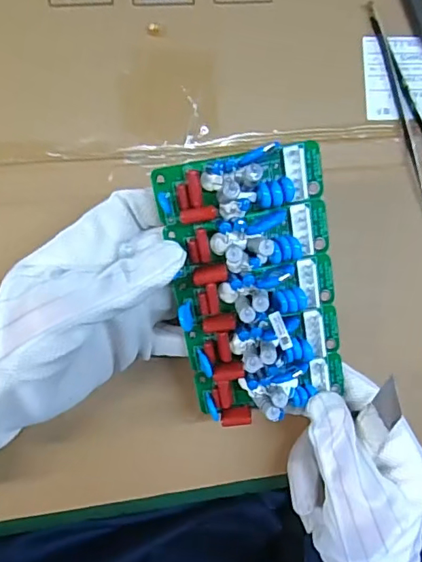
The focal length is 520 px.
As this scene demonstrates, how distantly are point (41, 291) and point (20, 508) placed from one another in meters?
0.148

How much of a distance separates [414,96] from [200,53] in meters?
0.138

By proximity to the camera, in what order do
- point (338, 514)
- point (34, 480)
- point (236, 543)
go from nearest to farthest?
point (338, 514) < point (34, 480) < point (236, 543)

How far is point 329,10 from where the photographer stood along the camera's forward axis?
0.335 meters

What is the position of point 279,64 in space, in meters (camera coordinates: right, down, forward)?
(0.042, -0.130, 0.332)

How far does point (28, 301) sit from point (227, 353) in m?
0.099

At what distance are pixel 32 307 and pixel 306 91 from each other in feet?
0.713

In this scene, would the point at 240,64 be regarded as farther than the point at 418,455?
Yes

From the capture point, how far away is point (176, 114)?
0.318 metres

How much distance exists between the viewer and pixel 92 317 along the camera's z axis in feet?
0.738

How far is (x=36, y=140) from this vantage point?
308 mm

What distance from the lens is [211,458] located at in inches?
12.22

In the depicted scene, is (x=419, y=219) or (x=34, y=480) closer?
(x=34, y=480)

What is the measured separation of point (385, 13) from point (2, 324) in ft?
0.958

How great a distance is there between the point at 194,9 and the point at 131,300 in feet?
0.628

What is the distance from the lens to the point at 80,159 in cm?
30.9

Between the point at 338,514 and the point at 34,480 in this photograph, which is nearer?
the point at 338,514

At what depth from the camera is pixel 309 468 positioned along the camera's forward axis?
27.4 centimetres

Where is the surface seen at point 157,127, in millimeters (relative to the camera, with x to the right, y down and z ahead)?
(-31, -89, 317)

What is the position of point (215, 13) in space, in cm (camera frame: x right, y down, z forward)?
(0.3, -15.5, 32.6)

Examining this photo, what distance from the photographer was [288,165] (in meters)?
0.242

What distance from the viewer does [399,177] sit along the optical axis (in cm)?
33.9

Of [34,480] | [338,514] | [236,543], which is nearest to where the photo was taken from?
[338,514]
